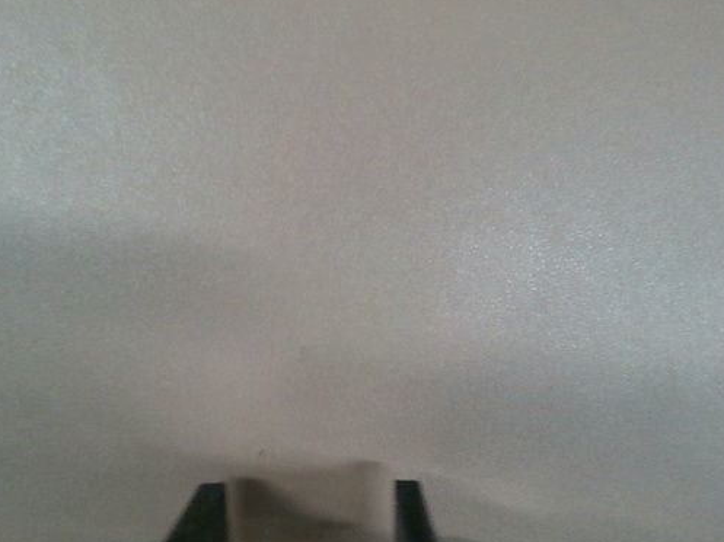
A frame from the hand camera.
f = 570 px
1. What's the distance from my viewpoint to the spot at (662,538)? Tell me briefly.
The distance from the camera to the spot at (662,538) is 17.4cm.
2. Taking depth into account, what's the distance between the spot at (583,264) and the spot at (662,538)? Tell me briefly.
The distance separating the spot at (583,264) and the spot at (662,538) is roughly 9.0cm.
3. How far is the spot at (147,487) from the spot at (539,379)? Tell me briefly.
The spot at (147,487) and the spot at (539,379) are 11.9cm apart.
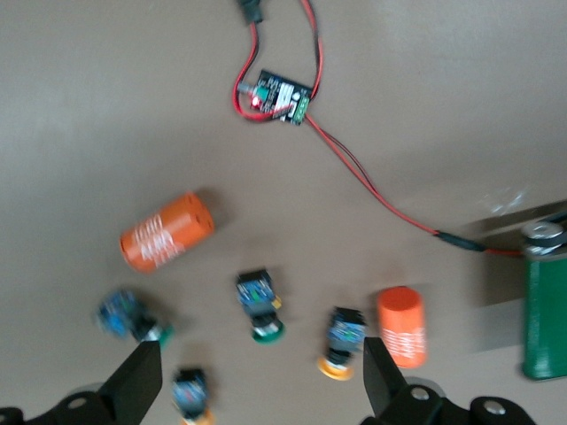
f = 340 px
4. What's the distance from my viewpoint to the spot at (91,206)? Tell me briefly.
The distance from the camera to the spot at (91,206) is 34.6cm.
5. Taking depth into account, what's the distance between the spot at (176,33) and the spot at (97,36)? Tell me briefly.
The distance separating the spot at (176,33) and the spot at (97,36) is roughly 6.7cm.
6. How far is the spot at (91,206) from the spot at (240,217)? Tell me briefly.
The spot at (91,206) and the spot at (240,217) are 15.1cm apart.
